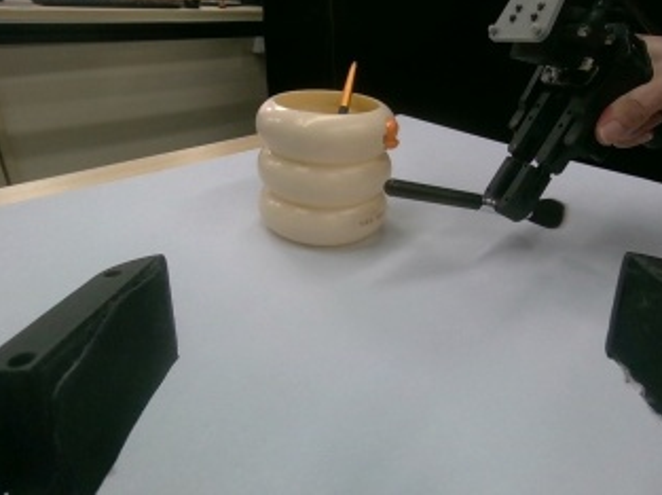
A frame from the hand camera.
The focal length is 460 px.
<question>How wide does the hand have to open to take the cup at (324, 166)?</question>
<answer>About 96 mm across.</answer>
